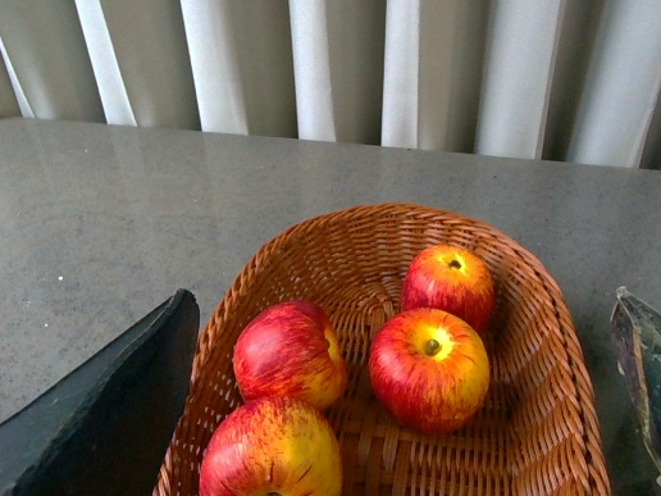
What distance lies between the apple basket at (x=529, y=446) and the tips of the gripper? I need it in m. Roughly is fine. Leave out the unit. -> 0.26
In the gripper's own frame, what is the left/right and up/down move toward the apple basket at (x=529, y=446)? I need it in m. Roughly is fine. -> 0.10 right, 0.21 down
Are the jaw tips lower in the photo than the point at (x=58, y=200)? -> yes
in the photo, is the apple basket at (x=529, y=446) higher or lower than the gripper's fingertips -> lower
